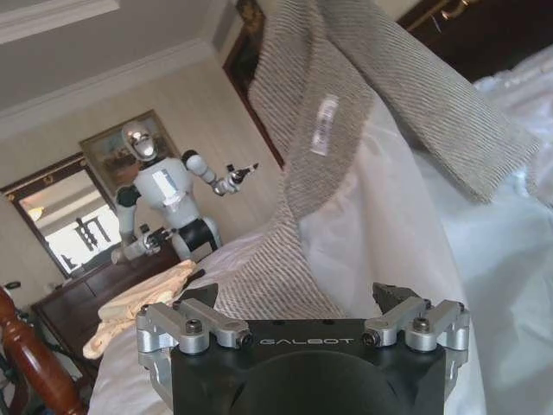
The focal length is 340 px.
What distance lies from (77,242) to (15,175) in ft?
2.667

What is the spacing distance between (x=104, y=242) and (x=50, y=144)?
105.3cm

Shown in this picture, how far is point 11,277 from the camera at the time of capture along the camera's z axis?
2.952 metres

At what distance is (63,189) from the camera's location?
3164 mm

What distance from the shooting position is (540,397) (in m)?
0.255

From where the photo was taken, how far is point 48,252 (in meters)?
3.057

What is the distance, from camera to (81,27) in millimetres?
2597

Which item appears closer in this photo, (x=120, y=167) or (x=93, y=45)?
(x=93, y=45)

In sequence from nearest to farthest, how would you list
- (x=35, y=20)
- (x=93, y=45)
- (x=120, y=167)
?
(x=35, y=20)
(x=93, y=45)
(x=120, y=167)

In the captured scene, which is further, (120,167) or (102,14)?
(120,167)

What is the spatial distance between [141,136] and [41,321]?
197.0 centimetres

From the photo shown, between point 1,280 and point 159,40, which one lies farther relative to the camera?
point 159,40

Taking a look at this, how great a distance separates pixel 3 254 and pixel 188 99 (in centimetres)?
229.7

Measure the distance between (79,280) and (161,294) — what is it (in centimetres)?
198.9

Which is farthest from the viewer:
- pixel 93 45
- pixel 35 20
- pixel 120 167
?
pixel 120 167

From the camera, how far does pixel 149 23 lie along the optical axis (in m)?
3.061

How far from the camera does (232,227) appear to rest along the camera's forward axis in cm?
382.4

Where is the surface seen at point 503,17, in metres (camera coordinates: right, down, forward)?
(1.035, -0.893, 1.550)

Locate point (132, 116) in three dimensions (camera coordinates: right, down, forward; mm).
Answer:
(-1512, -996, 3523)

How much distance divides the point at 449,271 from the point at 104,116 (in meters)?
3.811

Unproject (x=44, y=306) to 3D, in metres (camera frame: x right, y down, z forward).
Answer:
(-1.875, 0.759, 2.706)

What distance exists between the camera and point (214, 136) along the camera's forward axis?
384.8 cm

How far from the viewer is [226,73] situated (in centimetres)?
392.8
